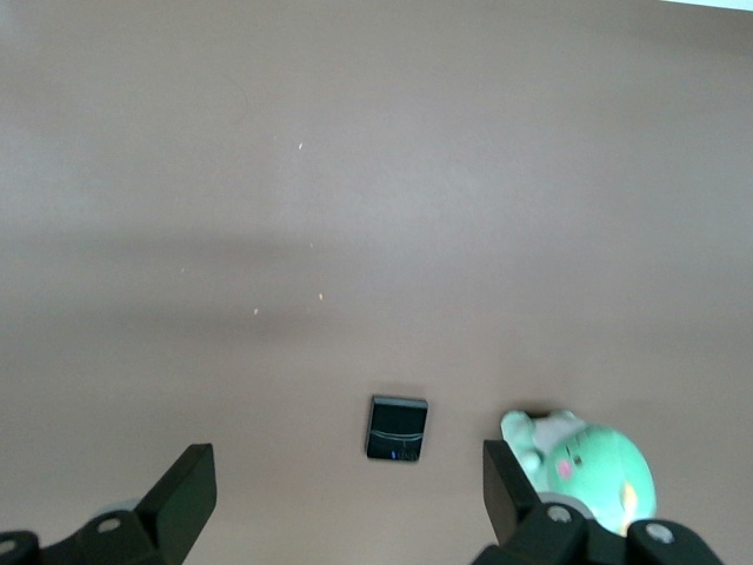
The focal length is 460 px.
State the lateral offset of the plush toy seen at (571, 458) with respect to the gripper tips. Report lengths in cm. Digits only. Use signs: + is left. -21.2
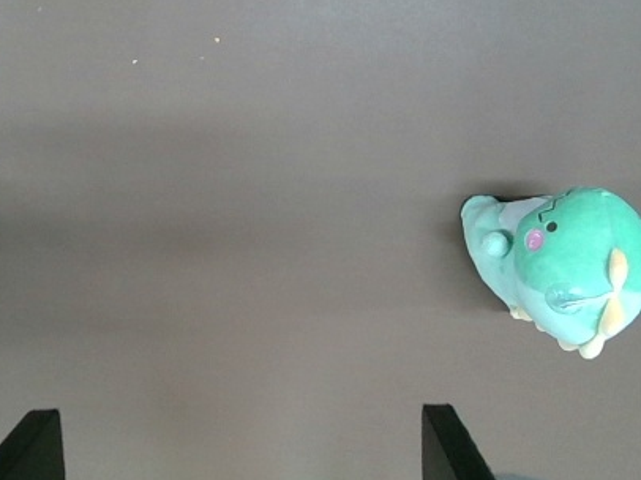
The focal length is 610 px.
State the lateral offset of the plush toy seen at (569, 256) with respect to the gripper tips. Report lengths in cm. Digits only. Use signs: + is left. -22.7
